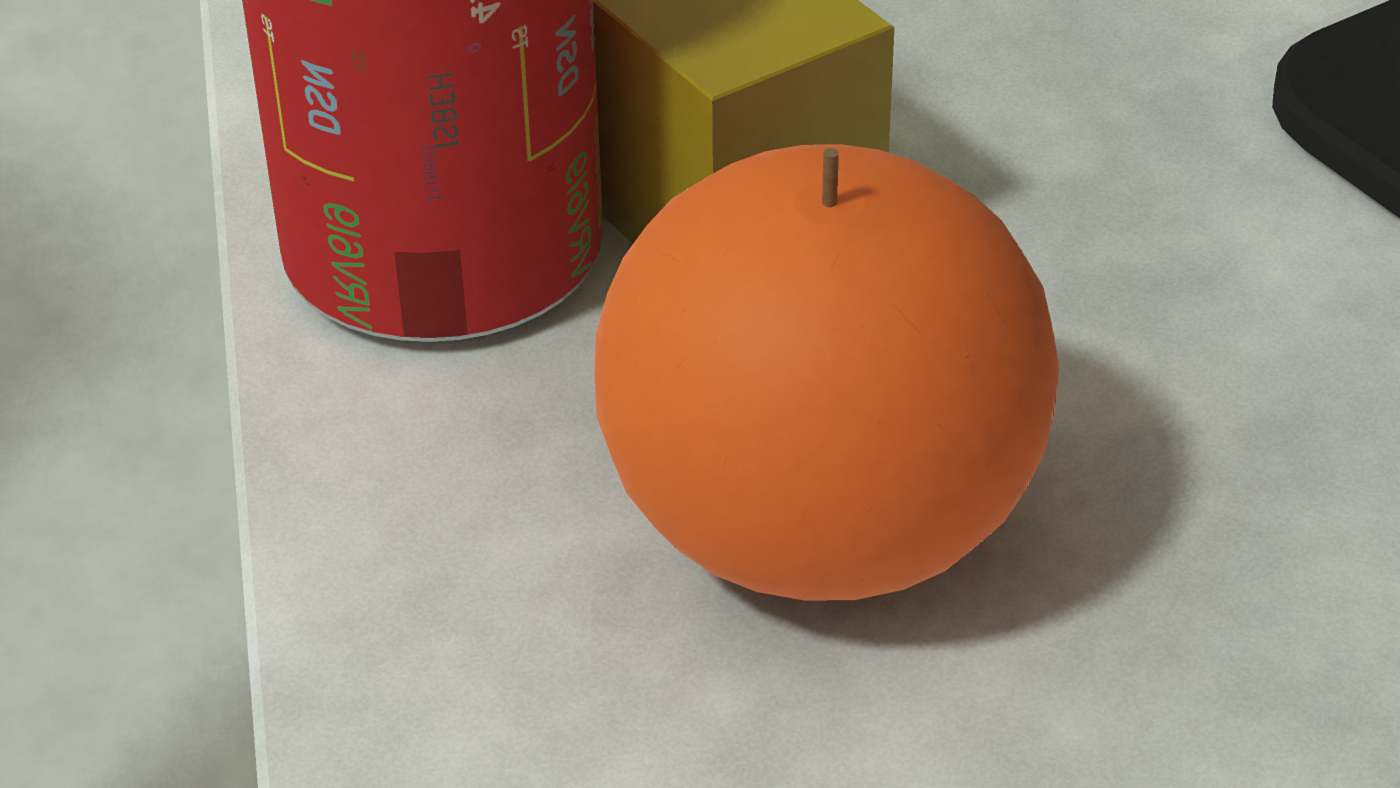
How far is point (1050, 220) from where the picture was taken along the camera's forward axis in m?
0.542

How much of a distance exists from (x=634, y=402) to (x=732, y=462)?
0.85 inches

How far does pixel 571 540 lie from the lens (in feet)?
1.553

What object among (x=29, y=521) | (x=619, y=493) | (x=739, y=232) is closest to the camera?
(x=739, y=232)

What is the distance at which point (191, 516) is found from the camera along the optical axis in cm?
136.4

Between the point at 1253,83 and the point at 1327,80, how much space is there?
2.1 centimetres

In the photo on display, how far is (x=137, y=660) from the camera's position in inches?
50.71

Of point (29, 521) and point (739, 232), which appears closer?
point (739, 232)

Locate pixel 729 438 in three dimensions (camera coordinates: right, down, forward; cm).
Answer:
(0.5, 0.7, 41.6)

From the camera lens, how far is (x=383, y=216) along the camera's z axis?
0.489 metres

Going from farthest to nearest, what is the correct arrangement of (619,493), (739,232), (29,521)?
(29,521) → (619,493) → (739,232)

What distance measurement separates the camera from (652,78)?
19.69 inches

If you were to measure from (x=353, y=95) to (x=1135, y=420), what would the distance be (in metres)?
0.160

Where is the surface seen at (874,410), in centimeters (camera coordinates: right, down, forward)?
(2.8, 0.3, 41.2)

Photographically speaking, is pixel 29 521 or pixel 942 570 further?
pixel 29 521

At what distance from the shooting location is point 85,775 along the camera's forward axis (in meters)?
1.233

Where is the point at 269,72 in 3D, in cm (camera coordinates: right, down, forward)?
(-8.0, -6.0, 48.3)

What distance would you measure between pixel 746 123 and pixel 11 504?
962mm

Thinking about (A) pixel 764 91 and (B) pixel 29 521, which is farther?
(B) pixel 29 521

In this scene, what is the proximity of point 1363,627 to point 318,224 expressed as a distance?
20.8cm

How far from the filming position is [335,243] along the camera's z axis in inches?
19.63

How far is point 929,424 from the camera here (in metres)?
0.415

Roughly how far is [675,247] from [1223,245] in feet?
0.507
